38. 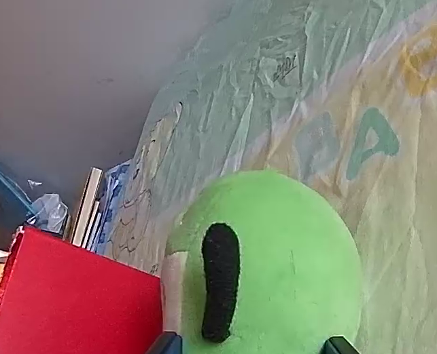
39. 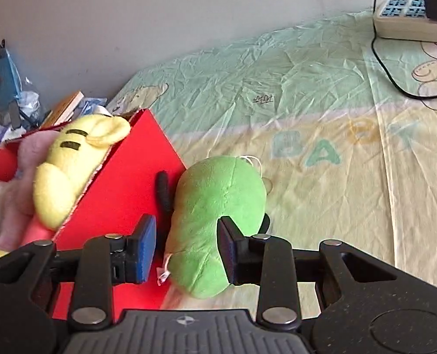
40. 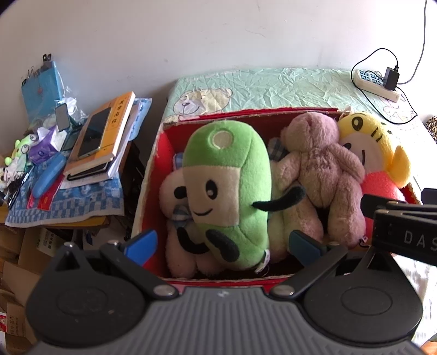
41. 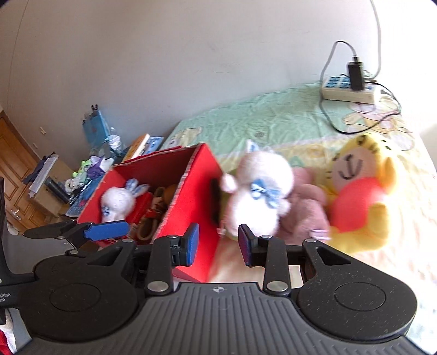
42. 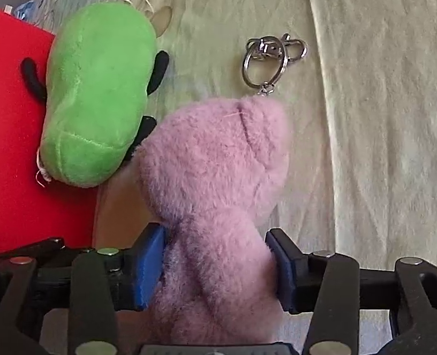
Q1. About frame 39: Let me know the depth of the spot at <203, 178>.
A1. About 26.4 centimetres

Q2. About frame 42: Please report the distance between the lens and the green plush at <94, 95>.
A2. About 22.1 centimetres

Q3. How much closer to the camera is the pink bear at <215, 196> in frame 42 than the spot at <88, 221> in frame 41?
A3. 25.9 centimetres

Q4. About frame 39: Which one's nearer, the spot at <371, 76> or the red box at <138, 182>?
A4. The red box at <138, 182>

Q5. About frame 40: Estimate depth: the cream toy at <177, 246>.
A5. About 19.9 centimetres

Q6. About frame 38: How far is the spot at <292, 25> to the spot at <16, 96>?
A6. About 63.2 centimetres

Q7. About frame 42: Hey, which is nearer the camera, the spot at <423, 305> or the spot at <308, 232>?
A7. The spot at <423, 305>

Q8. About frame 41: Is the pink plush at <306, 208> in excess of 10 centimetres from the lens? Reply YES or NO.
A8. YES

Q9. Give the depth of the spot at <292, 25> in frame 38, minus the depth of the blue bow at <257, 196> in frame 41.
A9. 15.1 centimetres

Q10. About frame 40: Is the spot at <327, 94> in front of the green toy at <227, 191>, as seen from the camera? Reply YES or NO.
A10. NO

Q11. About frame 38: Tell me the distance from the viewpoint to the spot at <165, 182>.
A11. About 53.4 centimetres

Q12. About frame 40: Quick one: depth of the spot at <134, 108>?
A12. About 52.7 centimetres

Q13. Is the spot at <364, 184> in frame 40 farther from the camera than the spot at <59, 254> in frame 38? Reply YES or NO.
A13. NO

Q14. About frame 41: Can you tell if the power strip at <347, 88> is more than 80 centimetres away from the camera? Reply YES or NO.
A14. NO

